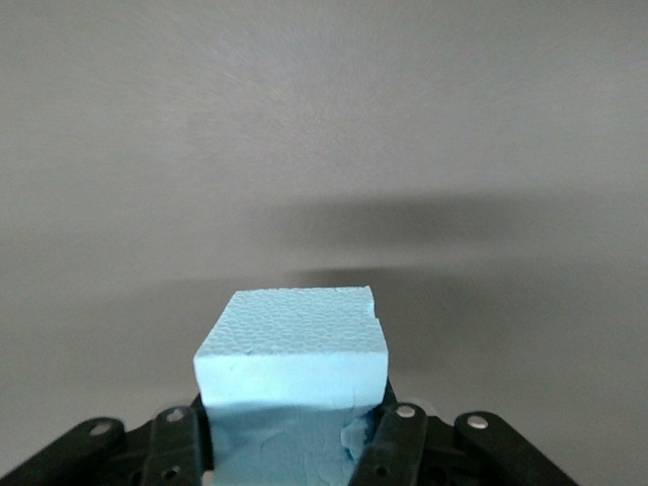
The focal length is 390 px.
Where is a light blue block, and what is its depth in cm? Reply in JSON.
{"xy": [291, 361], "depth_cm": 11.4}
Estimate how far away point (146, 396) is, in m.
0.282
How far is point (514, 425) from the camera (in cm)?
28.2
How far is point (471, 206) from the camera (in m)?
0.246
